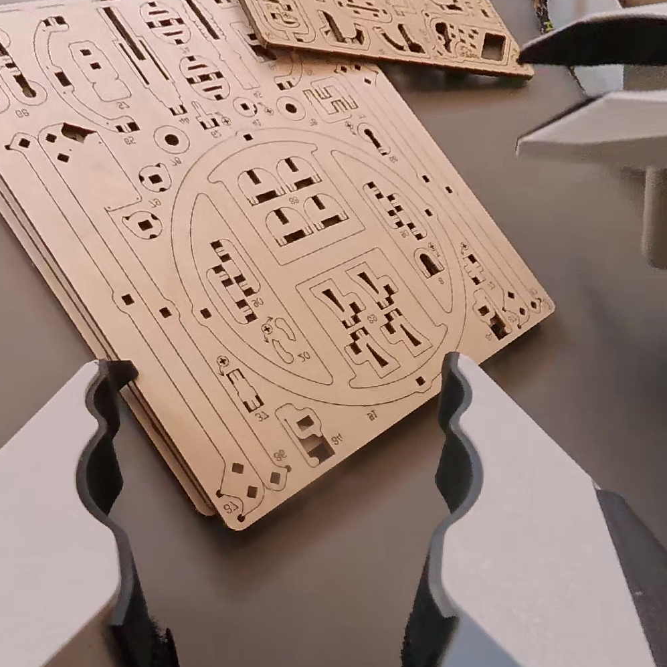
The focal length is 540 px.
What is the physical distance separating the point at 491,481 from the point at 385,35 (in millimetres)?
233

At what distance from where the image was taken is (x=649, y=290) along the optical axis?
0.282 meters

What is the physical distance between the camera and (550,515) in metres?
0.084

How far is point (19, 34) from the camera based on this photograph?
0.183m

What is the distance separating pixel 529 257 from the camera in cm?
25.5

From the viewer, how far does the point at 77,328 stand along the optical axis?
15.0cm

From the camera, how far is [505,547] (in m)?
0.077

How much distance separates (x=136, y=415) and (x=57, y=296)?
42 millimetres

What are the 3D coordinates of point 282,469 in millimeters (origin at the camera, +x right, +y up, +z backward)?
(-15, -41, -150)

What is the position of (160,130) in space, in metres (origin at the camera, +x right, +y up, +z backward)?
(-0.059, 0.065, -0.189)

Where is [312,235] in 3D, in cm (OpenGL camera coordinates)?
(-0.8, 3.1, -19.6)

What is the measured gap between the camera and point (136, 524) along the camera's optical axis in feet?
0.436

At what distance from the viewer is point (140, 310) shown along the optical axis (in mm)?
155

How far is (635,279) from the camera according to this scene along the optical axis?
0.282 meters
